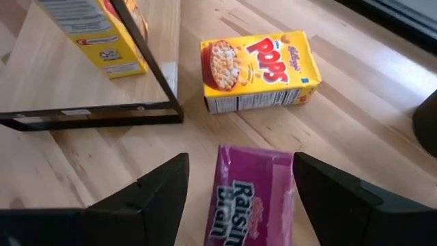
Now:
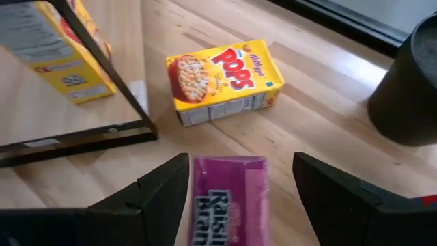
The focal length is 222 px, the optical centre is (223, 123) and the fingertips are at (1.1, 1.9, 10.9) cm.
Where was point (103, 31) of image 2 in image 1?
[142, 9]
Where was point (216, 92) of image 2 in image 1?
[247, 82]
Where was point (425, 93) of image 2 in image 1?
out of view
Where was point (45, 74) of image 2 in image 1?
[84, 46]
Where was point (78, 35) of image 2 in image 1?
[117, 11]
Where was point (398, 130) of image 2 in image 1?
out of view
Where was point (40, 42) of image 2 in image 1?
[82, 14]
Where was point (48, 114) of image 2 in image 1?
[84, 85]
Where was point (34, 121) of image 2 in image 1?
[71, 90]
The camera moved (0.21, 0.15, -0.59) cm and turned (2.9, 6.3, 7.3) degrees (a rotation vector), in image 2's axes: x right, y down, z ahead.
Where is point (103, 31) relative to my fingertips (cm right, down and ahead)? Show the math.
In image 1: (142, 9)
Lens distortion: small
Corrected for the turn = (142, 9) rotated by (-2.9, -6.3, -7.3) degrees = (102, 30)
Disparity in x = 102 − 103 = -1 px, too small to triangulate
Depth by eye ≈ 26.6 cm
Right of the camera ≈ -14.6 cm
Down from the camera ≈ -11.2 cm
Offset = (right, down, depth) − fingertips = (-14.6, -11.2, 26.6) − (1.1, 1.9, 10.9) = (-15.7, -13.1, 15.7) cm
Is that point where the fingertips would close? no
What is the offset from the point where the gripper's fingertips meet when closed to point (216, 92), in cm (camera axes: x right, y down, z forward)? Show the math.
In image 1: (247, 82)
Lens distortion: small
Corrected for the turn = (247, 82) rotated by (-2.9, -6.3, -7.3) degrees = (218, 93)
Disparity in x = 218 − 216 = 2 px, too small to triangulate
Depth by eye ≈ 23.5 cm
Right of the camera = (x − centre x) × depth ÷ focal length = (216 − 223) × 23.5 ÷ 222 = -0.7 cm
Down from the camera = (y − centre y) × depth ÷ focal length = (92 − 123) × 23.5 ÷ 222 = -3.3 cm
Offset = (right, down, depth) − fingertips = (-0.7, -3.3, 23.5) − (1.1, 1.9, 10.9) = (-1.8, -5.2, 12.6) cm
Is that point where the fingertips would close? no
